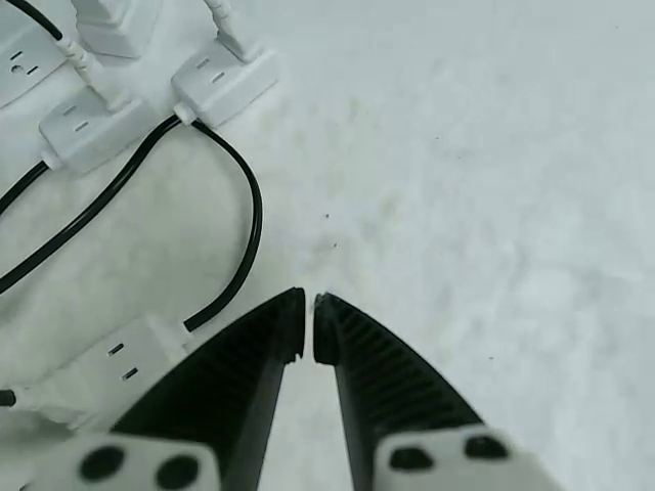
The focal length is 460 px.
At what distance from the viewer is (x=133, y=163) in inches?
9.17

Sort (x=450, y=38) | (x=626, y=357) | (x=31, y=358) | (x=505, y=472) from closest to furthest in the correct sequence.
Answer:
(x=505, y=472) → (x=626, y=357) → (x=31, y=358) → (x=450, y=38)

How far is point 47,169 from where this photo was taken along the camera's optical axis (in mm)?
242

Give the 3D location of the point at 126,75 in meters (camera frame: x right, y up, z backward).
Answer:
(-0.106, 0.089, -0.254)

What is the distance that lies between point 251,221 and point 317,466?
10.9 cm

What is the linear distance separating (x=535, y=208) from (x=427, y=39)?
0.10 m

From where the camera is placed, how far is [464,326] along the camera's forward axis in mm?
195

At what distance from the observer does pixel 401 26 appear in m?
0.25

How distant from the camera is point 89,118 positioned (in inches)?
8.75

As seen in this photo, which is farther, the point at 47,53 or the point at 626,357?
the point at 47,53

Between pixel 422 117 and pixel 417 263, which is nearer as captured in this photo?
pixel 417 263

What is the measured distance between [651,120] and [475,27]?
9.5 centimetres

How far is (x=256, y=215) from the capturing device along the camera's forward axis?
0.707ft

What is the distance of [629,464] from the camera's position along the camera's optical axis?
0.566ft

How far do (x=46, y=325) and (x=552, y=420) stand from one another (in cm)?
22.0

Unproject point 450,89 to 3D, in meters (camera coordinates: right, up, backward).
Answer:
(0.064, 0.074, -0.232)

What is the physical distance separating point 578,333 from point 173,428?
0.553ft

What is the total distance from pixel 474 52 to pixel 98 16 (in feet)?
0.61

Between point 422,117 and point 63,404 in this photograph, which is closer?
point 63,404

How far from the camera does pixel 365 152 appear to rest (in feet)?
0.74

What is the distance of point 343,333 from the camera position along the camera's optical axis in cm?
11.5

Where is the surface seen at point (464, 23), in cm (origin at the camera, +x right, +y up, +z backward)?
(7.4, 11.3, -24.4)

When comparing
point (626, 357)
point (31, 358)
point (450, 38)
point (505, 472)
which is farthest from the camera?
point (450, 38)
